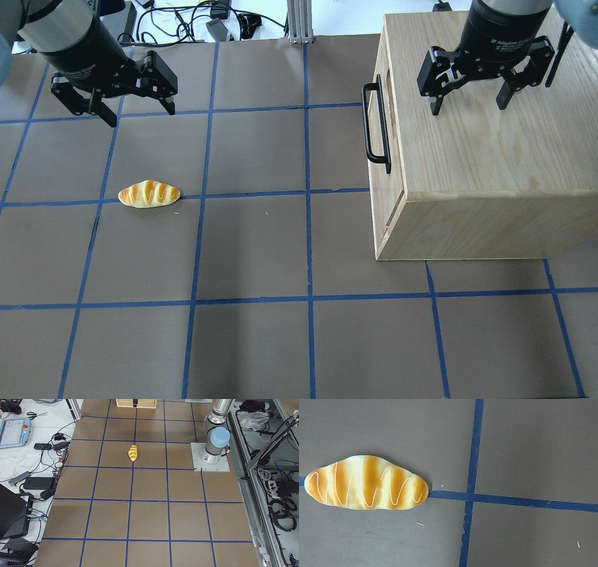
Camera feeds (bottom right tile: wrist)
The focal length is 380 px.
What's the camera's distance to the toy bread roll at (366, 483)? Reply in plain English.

In camera coordinates, the toy bread roll at (366, 483) has a depth of 41.2 cm.

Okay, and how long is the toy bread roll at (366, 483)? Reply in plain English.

Judging from the image, the toy bread roll at (366, 483) is about 13.3 cm long.

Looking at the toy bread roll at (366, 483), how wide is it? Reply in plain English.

Side to side, the width of the toy bread roll at (366, 483) is about 6.0 cm.

